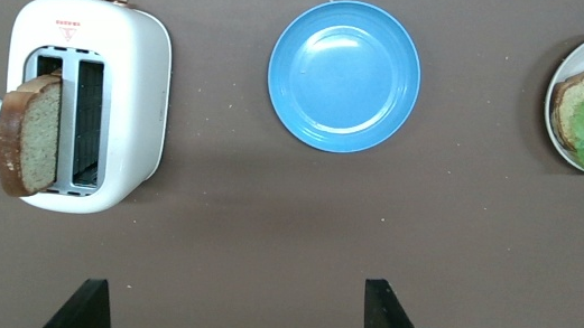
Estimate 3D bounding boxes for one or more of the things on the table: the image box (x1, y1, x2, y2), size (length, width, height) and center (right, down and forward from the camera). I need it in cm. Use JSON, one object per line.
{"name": "blue plate", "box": [268, 0, 420, 152], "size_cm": [19.4, 19.4, 2.2], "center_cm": [6.8, -11.5, 57.7]}

